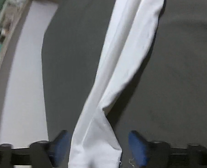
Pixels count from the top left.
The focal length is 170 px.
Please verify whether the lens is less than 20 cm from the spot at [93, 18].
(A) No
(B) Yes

A

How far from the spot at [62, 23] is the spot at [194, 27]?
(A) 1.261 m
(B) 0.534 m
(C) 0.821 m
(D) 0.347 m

B

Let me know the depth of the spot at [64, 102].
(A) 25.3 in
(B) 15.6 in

B

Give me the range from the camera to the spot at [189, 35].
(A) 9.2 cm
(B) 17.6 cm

B

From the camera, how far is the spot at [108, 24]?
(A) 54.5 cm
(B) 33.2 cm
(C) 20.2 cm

B

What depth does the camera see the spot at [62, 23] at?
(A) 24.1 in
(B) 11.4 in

A

